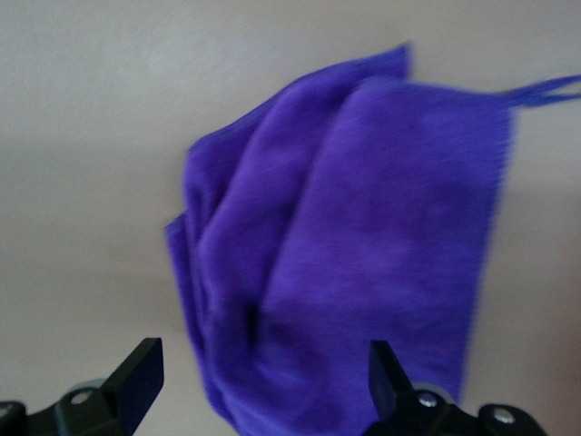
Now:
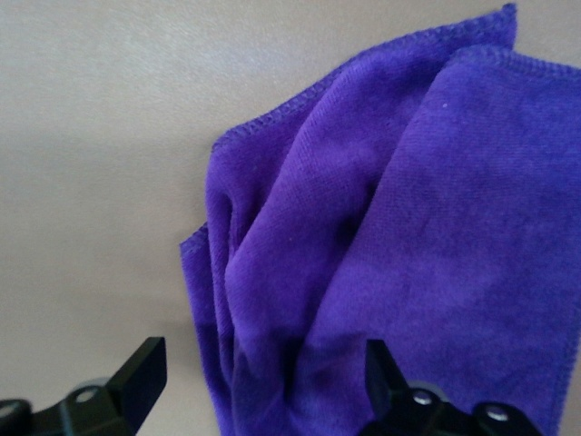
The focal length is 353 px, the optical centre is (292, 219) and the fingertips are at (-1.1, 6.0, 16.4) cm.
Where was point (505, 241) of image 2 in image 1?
[411, 220]
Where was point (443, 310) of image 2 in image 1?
[368, 274]
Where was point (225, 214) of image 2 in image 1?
[197, 203]
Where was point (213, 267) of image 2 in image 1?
[190, 244]
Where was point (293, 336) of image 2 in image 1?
[254, 296]
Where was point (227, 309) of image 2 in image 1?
[202, 277]
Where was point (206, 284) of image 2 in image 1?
[185, 259]
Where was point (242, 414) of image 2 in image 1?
[218, 363]
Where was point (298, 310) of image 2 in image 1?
[256, 275]
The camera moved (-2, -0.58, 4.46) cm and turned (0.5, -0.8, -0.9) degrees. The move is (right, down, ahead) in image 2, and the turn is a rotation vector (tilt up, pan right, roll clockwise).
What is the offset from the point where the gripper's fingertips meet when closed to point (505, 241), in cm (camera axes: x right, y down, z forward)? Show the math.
Match in image 1: (411, 220)
Lens distortion: small
Without the rotation = (411, 220) rotated by (-0.5, 0.8, 0.9) degrees = (416, 225)
Parallax in x = 416 - 505 = -89 px
Pixels from centre = 416 - 292 = 124 px
Depth = (focal length × move right - pixels from centre × move ahead) / parallax = (353 × (-2) - 124 × 4.46) / (-89) = (-706 - 553.04) / (-89) = -1259.04 / (-89) = 14.1 cm
Right of the camera = (x - centre x) × depth / focal length = (505 - 292) × 14.1 / 353 = 8.5 cm
Down from the camera = (y - centre y) × depth / focal length = (241 - 219) × 14.1 / 353 = 0.9 cm
Offset = (right, down, depth) - fingertips = (8.5, 0.9, 14.1) - (-1.1, 6.0, 16.4) = (9.6, -5.1, -2.3) cm
Is that point where the fingertips would close? no
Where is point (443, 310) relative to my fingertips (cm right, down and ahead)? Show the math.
Match in image 1: (368, 274)
Lens distortion: small
Without the rotation = (368, 274) rotated by (-0.5, 0.8, 0.9) degrees = (372, 279)
Parallax in x = 372 - 443 = -71 px
Pixels from centre = 372 - 292 = 80 px
Depth = (focal length × move right - pixels from centre × move ahead) / parallax = (353 × (-2) - 80 × 4.46) / (-71) = (-706 - 356.8) / (-71) = -1062.8 / (-71) = 15.0 cm
Right of the camera = (x - centre x) × depth / focal length = (443 - 292) × 15.0 / 353 = 6.4 cm
Down from the camera = (y - centre y) × depth / focal length = (310 - 219) × 15.0 / 353 = 3.9 cm
Offset = (right, down, depth) - fingertips = (6.4, 3.9, 15.0) - (-1.1, 6.0, 16.4) = (7.5, -2.1, -1.4) cm
Is that point where the fingertips would close? no
